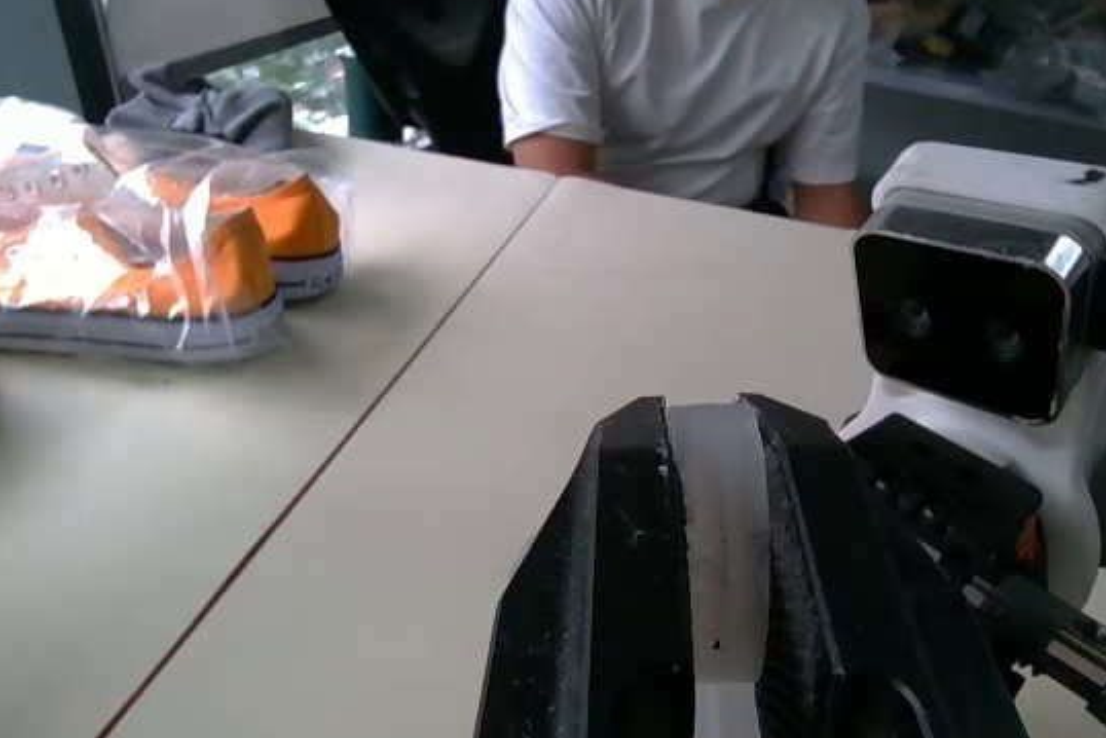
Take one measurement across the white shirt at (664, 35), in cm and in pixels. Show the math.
Actual size ≈ 44.7 cm
Edges: (509, 15), (864, 61)
Size in pixels = √((864 − 509)² + (61 − 15)²) = 358 px
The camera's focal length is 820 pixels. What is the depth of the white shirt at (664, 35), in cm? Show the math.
Depth = focal length × actual size / size in pixels = 820 × 44.7 / 358 = 102.4 cm
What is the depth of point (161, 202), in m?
0.425
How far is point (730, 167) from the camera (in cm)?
106.7
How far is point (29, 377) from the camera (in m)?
0.410
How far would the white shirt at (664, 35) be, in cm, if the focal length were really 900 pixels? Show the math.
Depth = focal length × actual size / size in pixels = 900 × 44.7 / 358 = 112.4 cm
